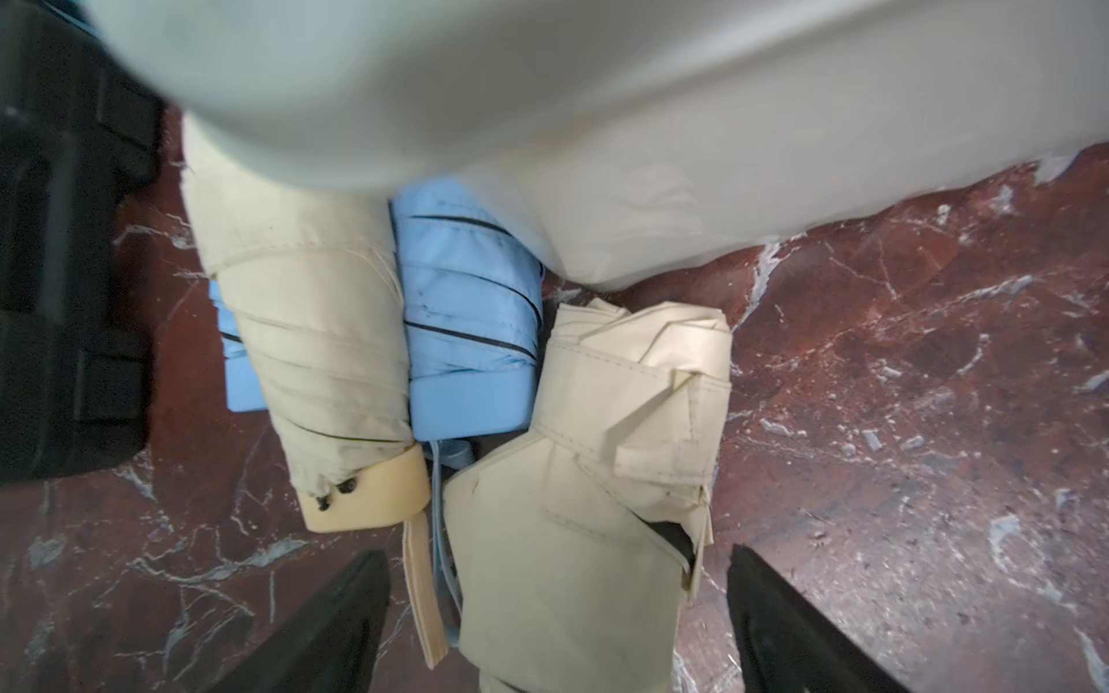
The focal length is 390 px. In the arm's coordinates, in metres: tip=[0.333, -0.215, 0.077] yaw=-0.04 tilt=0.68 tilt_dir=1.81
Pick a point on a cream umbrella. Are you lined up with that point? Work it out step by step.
Cream umbrella: at (575, 510)
Spot straight below the gripper: (569, 538)
Error right in the picture ~ 0.002 m
Error up in the picture ~ 0.008 m
Picture right, in the arm's axes = (cos(yaw), sin(yaw)) = (cos(-0.04), sin(-0.04)) = (0.999, -0.040)
Picture up, in the arm's axes = (-sin(yaw), cos(yaw)) = (0.040, 0.999)
Move = error right * picture right + error up * picture up = 0.002 * (0.999, -0.040) + 0.008 * (0.040, 0.999) = (0.002, 0.008) m
Goal = tip + move = (0.333, -0.215) + (0.002, 0.008) = (0.335, -0.207) m
Distance to move = sqrt(0.002**2 + 0.008**2) = 0.008 m
Lined up (within 0.02 m)? 0.008 < 0.02, so yes
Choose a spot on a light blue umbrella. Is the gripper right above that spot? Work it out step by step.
Light blue umbrella: at (468, 324)
Spot straight below the gripper: (569, 538)
Error right in the picture ~ -0.041 m
Error up in the picture ~ 0.066 m
Picture right, in the arm's axes = (cos(yaw), sin(yaw)) = (cos(-0.04), sin(-0.04)) = (0.999, -0.040)
Picture up, in the arm's axes = (-sin(yaw), cos(yaw)) = (0.040, 0.999)
Move = error right * picture right + error up * picture up = -0.041 * (0.999, -0.040) + 0.066 * (0.040, 0.999) = (-0.038, 0.068) m
Goal = tip + move = (0.333, -0.215) + (-0.038, 0.068) = (0.295, -0.147) m
Distance to move = sqrt((-0.038)**2 + 0.068**2) = 0.078 m
Lined up (within 0.02 m)? 0.078 >= 0.02, so no
